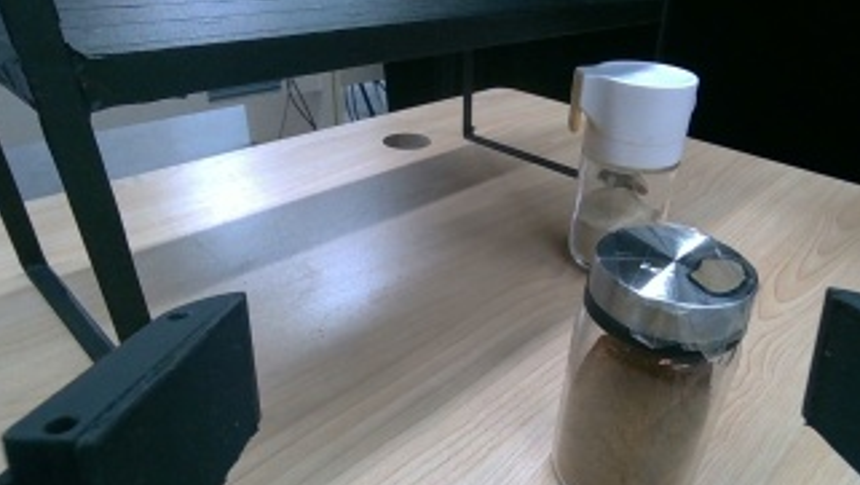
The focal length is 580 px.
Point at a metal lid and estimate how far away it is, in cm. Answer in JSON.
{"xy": [673, 282], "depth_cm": 22.3}
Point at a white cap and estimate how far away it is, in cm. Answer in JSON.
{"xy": [633, 95], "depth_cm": 38.1}
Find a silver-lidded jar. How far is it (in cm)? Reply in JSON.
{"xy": [660, 325], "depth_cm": 21.8}
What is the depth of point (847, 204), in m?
0.654
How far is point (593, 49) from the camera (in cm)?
97.0
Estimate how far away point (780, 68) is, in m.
0.878
